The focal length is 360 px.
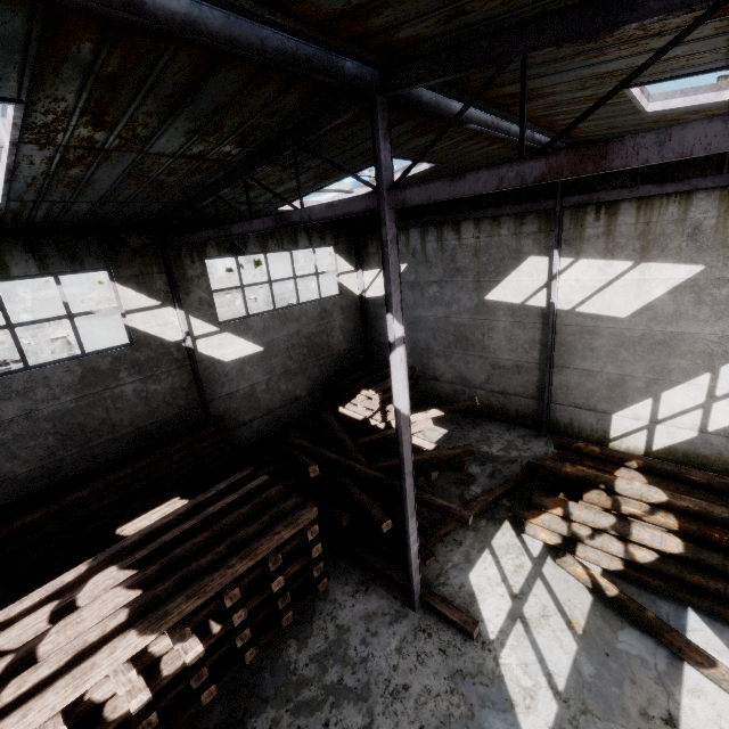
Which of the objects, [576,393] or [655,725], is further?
[576,393]

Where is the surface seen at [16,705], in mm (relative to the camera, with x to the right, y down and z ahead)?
(-4304, 4219, 4508)

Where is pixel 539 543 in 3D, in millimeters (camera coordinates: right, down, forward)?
(3957, 4061, 8250)

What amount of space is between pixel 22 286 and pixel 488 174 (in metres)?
78.1

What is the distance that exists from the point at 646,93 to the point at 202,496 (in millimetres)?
11103

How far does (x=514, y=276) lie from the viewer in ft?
38.3

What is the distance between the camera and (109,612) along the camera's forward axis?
5625mm

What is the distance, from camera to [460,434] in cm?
1305

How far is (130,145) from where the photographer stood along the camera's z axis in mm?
5082

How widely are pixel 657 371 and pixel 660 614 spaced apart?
608cm

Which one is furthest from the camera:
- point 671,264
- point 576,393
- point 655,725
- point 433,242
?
point 433,242

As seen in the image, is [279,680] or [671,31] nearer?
[671,31]

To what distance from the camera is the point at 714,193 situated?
27.0ft

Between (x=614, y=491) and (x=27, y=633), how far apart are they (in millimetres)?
10281

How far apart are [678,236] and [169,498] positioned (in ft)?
48.6

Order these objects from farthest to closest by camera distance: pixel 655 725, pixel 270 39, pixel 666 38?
pixel 655 725
pixel 666 38
pixel 270 39

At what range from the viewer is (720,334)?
29.1ft

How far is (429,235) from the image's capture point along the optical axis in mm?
13219

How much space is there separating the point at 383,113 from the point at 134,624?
7.69 m

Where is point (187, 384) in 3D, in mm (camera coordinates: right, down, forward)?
(-5429, 611, 11172)

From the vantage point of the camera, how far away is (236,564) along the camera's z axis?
19.7 ft

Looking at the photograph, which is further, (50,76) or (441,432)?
(441,432)

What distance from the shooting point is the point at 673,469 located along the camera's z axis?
720 centimetres
